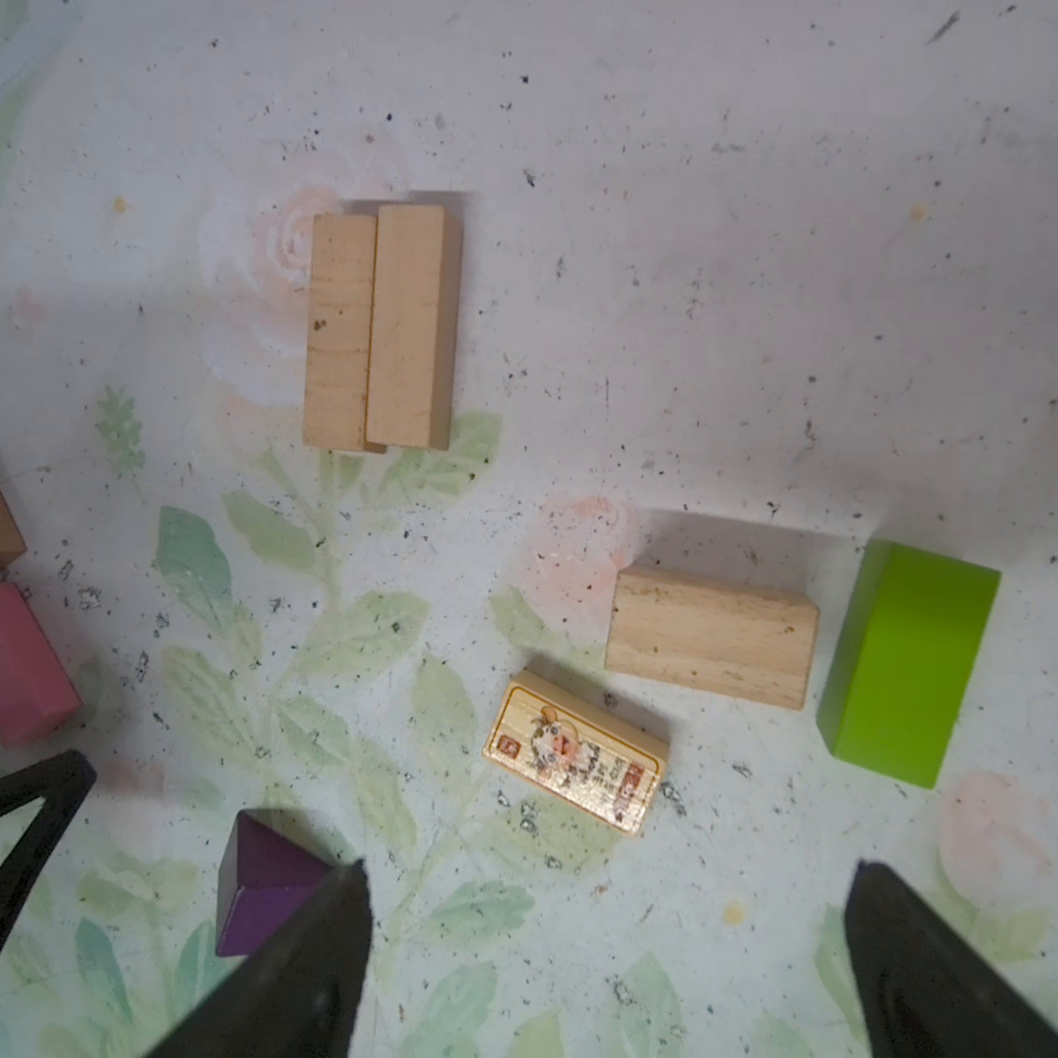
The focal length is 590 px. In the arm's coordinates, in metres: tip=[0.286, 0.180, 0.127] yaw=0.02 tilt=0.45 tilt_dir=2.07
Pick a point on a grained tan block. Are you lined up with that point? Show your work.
Grained tan block: pixel (711, 637)
Going straight down, the gripper lands at: (675, 687)
Offset right in the picture: about 0.013 m
Offset up in the picture: about 0.023 m
Picture right, in the arm's axes = (cos(yaw), sin(yaw)) = (cos(0.02), sin(0.02)) = (1.000, 0.020)
Picture up, in the arm's axes = (-sin(yaw), cos(yaw)) = (-0.020, 1.000)
Move = offset right * picture right + offset up * picture up = 0.013 * (1.000, 0.020) + 0.023 * (-0.020, 1.000) = (0.013, 0.023) m
Target = tip + move = (0.286, 0.180) + (0.013, 0.023) = (0.299, 0.203) m
Distance to move = sqrt(0.013^2 + 0.023^2) = 0.026 m
Lined up (within 0.02 m)? 0.026 >= 0.02, so no
